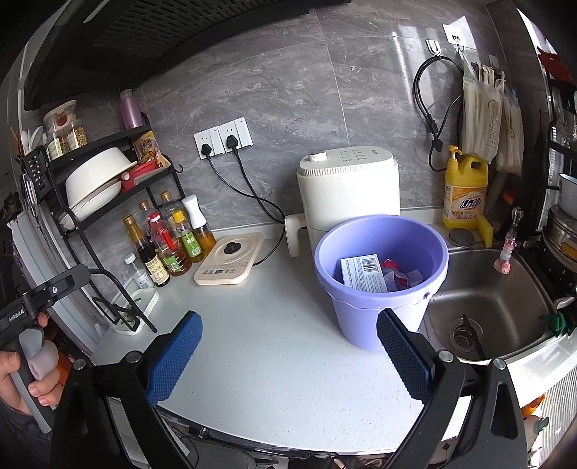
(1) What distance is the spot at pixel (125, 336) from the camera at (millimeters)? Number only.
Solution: 465
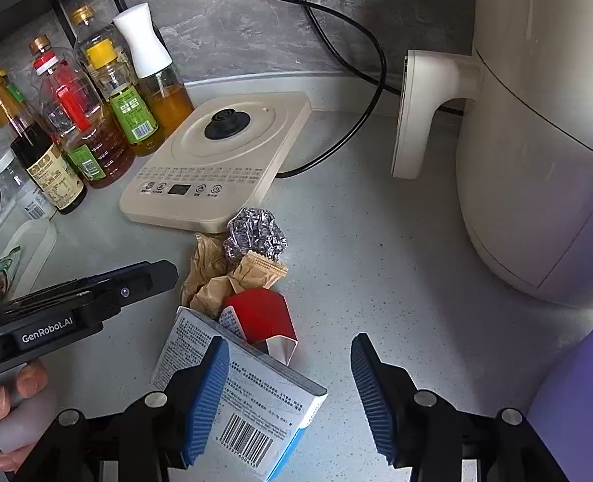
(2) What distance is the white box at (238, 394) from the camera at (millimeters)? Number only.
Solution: 152
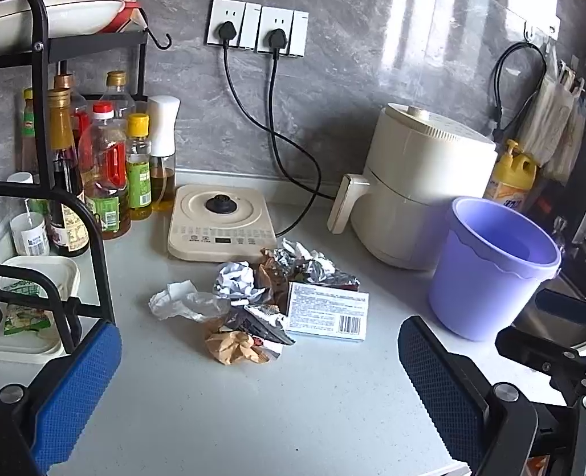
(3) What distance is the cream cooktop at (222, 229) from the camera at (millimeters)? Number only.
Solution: 564
